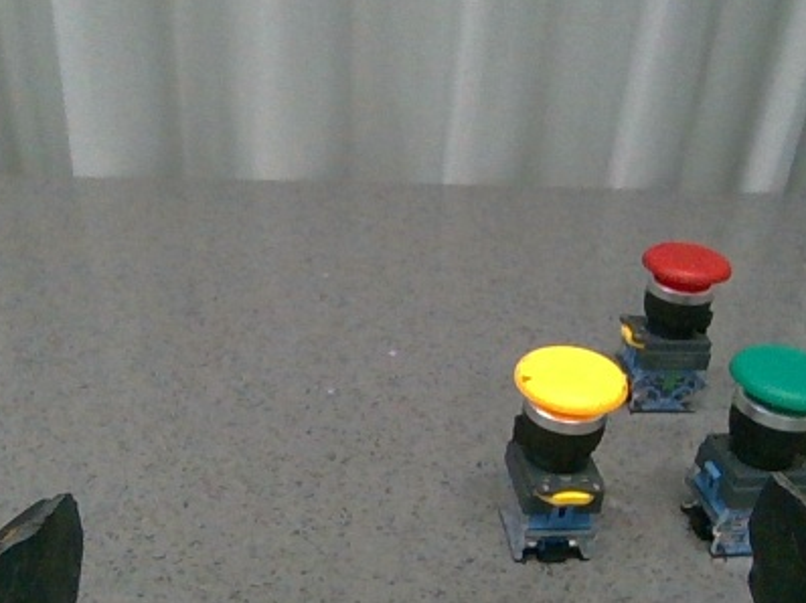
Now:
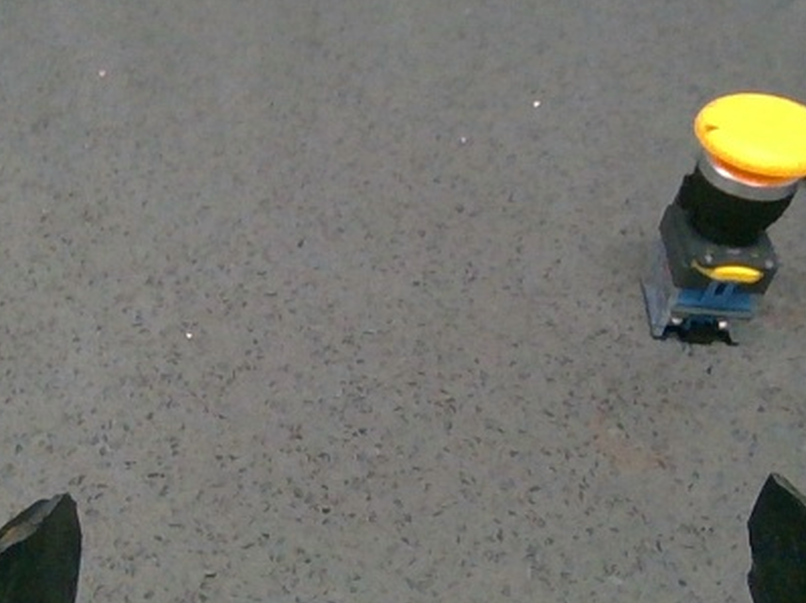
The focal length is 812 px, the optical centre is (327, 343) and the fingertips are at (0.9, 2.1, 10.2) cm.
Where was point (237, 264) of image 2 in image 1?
[126, 529]
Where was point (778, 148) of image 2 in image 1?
[582, 392]
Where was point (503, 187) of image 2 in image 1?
[369, 432]
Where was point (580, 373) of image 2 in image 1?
out of view
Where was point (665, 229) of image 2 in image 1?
[509, 463]
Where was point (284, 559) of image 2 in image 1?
out of view
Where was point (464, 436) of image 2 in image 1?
out of view
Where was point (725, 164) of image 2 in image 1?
[543, 407]
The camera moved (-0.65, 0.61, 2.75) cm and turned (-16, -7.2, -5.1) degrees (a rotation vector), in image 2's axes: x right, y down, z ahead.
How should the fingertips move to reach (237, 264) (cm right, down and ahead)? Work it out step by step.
Match in image 1: (126, 529)
Lens distortion: small, but there's too little parallax to triangulate reliably
Depth by eye ≈ 30.3 cm
Right of the camera = (x - centre x) × depth / focal length = (237 - 327) × 30.3 / 812 = -3.4 cm
Down from the camera = (y - centre y) × depth / focal length = (264 - 343) × 30.3 / 812 = -2.9 cm
From the fingertips = (right, down, depth) - fingertips = (-3.4, -2.9, 30.3) - (0.9, 2.1, 10.2) = (-4.3, -5.0, 20.1) cm
Would the fingertips close on that exact spot? no
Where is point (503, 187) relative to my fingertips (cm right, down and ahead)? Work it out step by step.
Match in image 1: (369, 432)
Lens distortion: small
Corrected for the turn = (369, 432) rotated by (16, 7.2, 5.1) degrees = (476, 211)
Disparity in x = 476 - 503 = -27 px
Pixels from centre = 476 - 327 = 149 px
Depth = (focal length × move right - pixels from centre × move ahead) / disparity = (812 × (-0.65) - 149 × 2.75) / (-27) = (-527.8 - 409.75) / (-27) = -937.55 / (-27) = 34.7 cm
Right of the camera = (x - centre x) × depth / focal length = (503 - 327) × 34.7 / 812 = 7.5 cm
Down from the camera = (y - centre y) × depth / focal length = (187 - 343) × 34.7 / 812 = -6.7 cm
From the fingertips = (right, down, depth) - fingertips = (7.5, -6.7, 34.7) - (0.9, 2.1, 10.2) = (6.6, -8.8, 24.5) cm
Would the fingertips close on that exact spot? no
